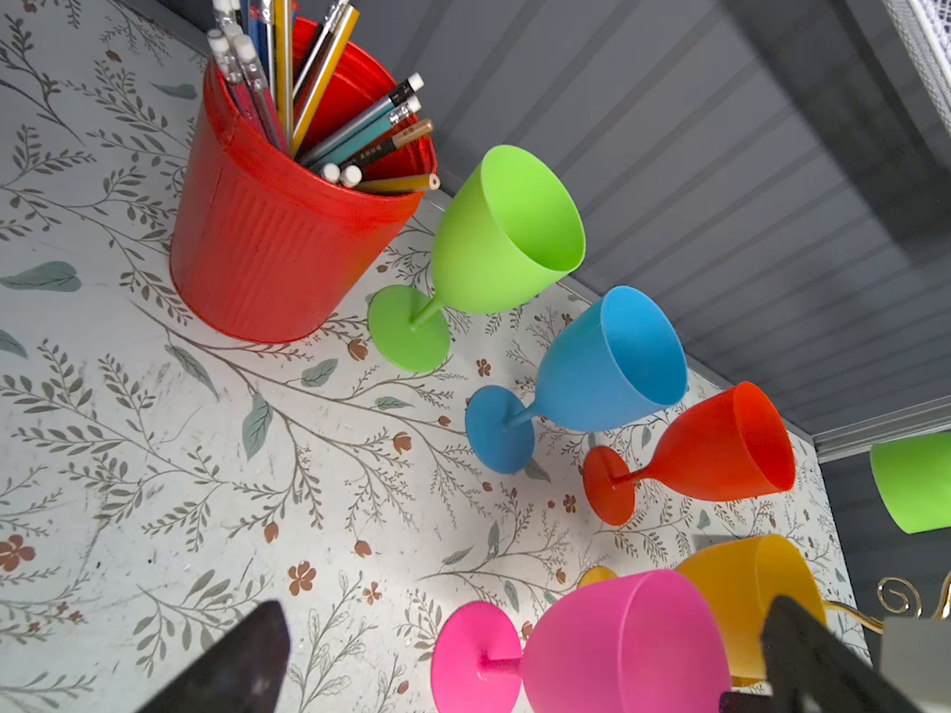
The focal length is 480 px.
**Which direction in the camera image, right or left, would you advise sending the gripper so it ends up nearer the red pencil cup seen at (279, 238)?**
left

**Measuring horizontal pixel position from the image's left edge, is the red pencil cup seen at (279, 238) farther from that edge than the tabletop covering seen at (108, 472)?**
yes

